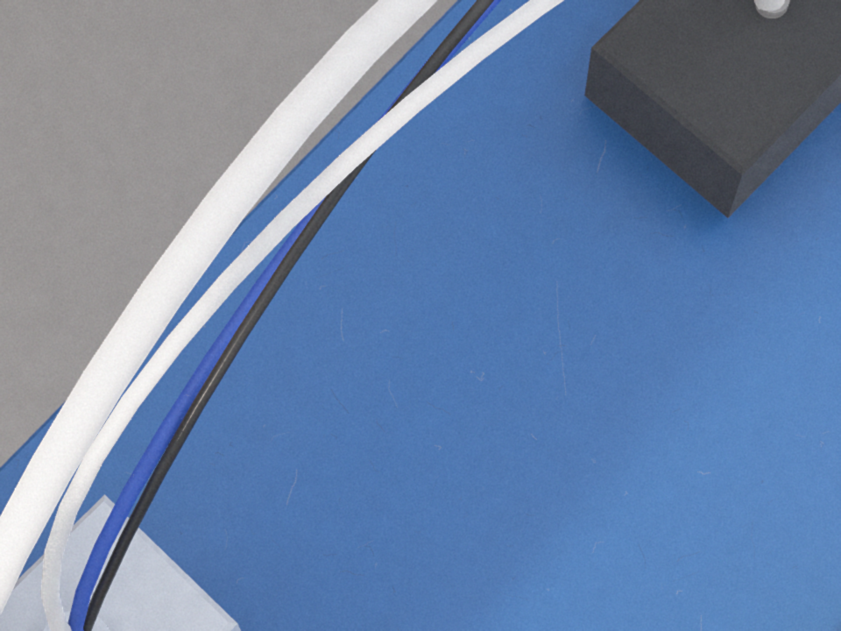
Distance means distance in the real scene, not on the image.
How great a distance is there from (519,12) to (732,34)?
0.252 m

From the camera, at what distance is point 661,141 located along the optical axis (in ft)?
3.018

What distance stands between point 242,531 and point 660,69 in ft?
0.800

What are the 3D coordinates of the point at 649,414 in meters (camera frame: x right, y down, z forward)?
(0.091, 0.039, 0.905)

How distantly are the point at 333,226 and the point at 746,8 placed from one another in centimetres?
18.7

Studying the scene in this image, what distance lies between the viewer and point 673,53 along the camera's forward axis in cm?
89.8

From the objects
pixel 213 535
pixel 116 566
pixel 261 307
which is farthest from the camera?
pixel 213 535

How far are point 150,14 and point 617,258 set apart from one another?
3.334 feet

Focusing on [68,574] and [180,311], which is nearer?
[68,574]

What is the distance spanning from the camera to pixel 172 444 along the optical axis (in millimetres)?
712

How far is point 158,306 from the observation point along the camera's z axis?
60.7 centimetres

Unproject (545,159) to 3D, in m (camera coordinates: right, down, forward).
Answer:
(0.051, -0.064, 0.939)

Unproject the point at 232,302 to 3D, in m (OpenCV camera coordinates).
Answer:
(-0.076, -0.005, 0.921)

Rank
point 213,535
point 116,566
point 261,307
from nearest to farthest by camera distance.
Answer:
1. point 261,307
2. point 116,566
3. point 213,535

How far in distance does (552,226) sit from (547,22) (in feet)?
0.300

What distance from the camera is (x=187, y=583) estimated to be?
2.555ft

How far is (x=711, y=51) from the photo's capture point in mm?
899

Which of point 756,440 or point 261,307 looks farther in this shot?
point 756,440

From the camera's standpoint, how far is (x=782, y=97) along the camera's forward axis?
0.892 meters

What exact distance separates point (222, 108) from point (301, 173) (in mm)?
918

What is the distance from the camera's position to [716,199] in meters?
0.922

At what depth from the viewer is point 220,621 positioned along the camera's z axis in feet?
2.541

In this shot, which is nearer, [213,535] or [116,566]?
[116,566]
